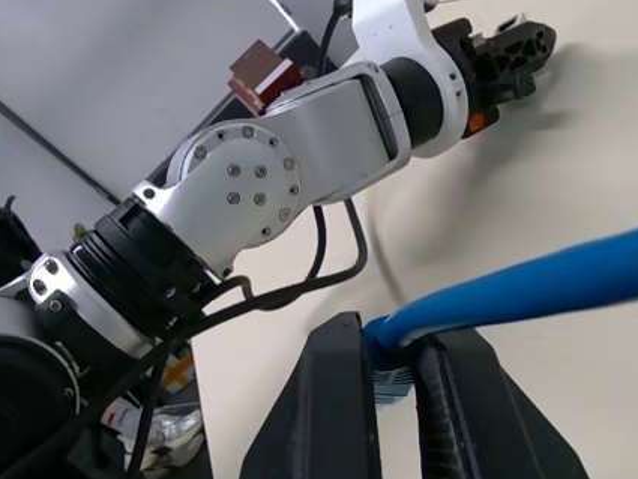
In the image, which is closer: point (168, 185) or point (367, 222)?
point (168, 185)

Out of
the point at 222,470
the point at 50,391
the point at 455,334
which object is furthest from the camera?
the point at 222,470

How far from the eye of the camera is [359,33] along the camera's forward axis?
1.053 feet

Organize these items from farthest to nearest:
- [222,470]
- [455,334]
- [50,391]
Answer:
[222,470] > [50,391] > [455,334]

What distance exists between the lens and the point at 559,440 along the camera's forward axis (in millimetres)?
66

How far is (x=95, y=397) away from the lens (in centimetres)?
26.7

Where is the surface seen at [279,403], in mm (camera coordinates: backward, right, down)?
(-72, -5, 20)

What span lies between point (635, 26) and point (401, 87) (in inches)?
5.76

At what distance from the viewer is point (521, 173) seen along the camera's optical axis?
1.057 ft

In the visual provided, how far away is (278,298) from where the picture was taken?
344 mm

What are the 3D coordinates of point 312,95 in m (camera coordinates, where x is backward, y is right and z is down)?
(-0.283, -0.003, -0.067)

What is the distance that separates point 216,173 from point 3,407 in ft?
0.426

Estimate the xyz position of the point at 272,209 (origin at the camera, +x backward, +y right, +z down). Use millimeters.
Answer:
(-277, -21, -14)

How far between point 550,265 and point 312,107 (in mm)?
231

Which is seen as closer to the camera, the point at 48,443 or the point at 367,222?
the point at 48,443

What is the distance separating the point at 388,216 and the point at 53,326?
0.213 m

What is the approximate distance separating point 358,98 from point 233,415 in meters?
0.208

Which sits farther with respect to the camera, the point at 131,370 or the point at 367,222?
the point at 367,222

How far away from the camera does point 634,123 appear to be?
283 mm

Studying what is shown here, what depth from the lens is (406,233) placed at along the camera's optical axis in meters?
0.362

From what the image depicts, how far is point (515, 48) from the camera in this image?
33.4 cm

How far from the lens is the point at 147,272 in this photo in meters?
0.259
